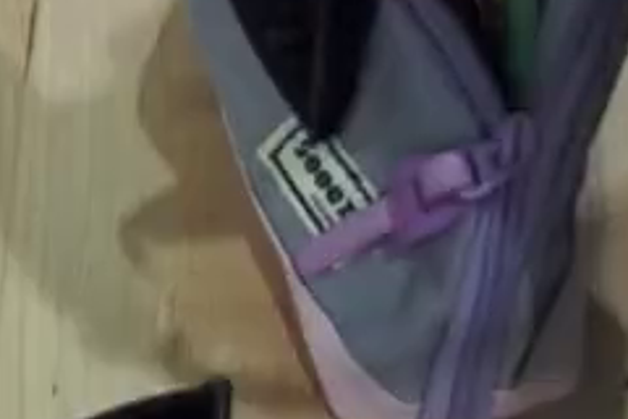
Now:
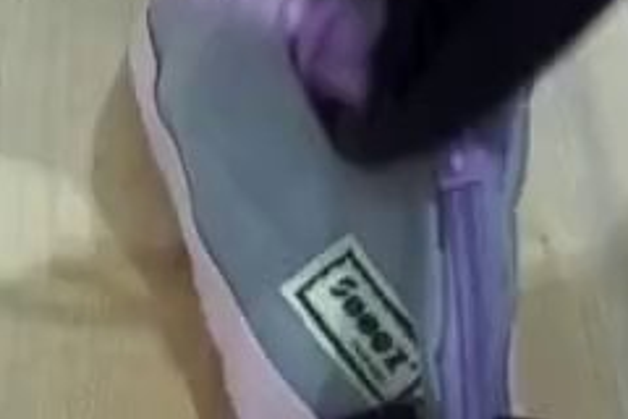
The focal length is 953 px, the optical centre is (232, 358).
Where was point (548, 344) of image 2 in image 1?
out of view
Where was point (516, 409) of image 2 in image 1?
[622, 190]
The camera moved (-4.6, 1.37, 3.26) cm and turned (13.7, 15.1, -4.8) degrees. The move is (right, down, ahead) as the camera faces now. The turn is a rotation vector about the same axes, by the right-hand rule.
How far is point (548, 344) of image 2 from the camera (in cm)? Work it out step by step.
Same point in image 1: out of view, so can't triangulate
Estimated depth: about 30.4 cm
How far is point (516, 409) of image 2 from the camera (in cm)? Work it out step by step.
Same point in image 1: (622, 190)
Lens distortion: small
With the camera's turn undone = (622, 190) rotated by (-13.7, -15.1, 4.8) degrees = (351, 445)
Shift in x = 351 - 516 = -165 px
Pixels from centre = 351 - 232 = 119 px
Depth = (focal length * move right - pixels from centre * move ahead) / shift = (953 * (-4.6) - 119 * 3.26) / (-165) = (-4383.8 - 387.94) / (-165) = -4771.74 / (-165) = 28.9 cm
